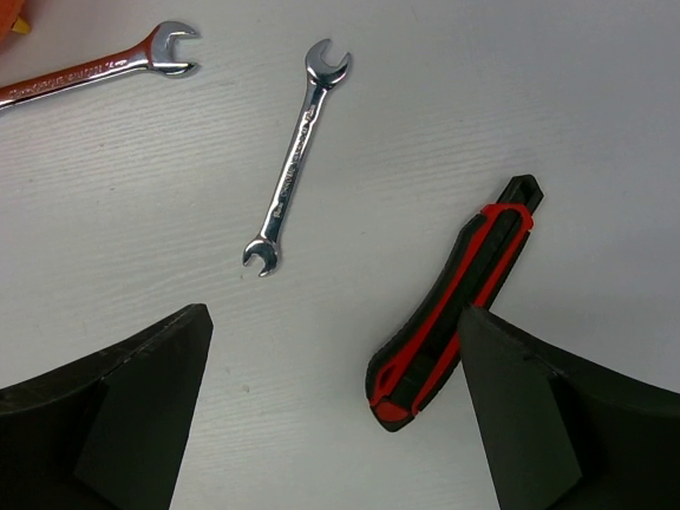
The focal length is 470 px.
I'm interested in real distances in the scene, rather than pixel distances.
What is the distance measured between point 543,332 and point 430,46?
6.80 inches

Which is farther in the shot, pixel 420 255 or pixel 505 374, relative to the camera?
pixel 420 255

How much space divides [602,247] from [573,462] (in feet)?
0.716

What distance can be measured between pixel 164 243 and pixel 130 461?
0.624ft

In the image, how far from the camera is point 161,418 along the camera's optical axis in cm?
10.9

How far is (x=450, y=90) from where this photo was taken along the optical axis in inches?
10.01

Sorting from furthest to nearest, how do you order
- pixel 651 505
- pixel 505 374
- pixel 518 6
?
1. pixel 518 6
2. pixel 505 374
3. pixel 651 505

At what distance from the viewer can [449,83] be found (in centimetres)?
25.4

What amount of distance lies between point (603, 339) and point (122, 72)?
1.026 feet

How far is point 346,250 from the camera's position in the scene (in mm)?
266

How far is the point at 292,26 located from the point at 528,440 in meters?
0.235

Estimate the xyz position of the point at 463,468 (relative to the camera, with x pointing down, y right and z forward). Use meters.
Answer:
(0.128, 0.074, 0.280)

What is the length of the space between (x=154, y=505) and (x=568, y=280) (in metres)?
0.239

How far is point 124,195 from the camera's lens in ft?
0.868

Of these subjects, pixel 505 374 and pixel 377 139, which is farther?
pixel 377 139

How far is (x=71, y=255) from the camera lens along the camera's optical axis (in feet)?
0.884

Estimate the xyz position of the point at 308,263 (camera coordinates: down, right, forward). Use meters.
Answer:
(0.005, -0.018, 0.267)

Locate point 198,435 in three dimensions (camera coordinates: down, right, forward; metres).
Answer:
(0.109, -0.086, 0.281)

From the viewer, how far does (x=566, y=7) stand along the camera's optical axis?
248 mm

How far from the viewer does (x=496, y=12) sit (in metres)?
0.249

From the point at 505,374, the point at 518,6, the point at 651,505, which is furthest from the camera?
the point at 518,6

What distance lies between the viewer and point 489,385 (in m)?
0.119
